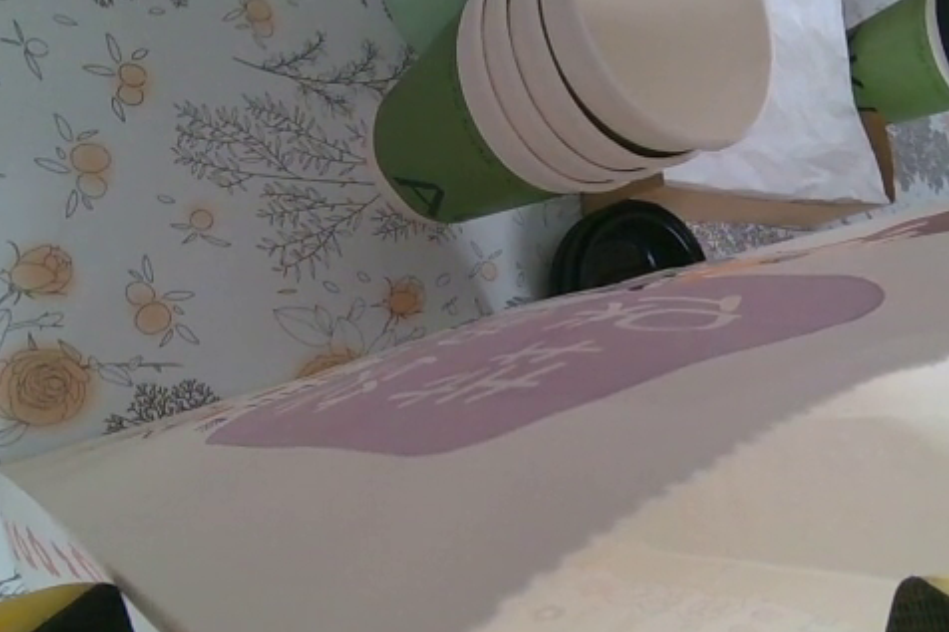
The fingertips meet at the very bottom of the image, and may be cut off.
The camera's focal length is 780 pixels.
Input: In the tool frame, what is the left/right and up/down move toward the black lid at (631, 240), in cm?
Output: 6.6 centimetres to the right and 5.8 centimetres down
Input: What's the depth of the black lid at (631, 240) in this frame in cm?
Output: 39.2 centimetres
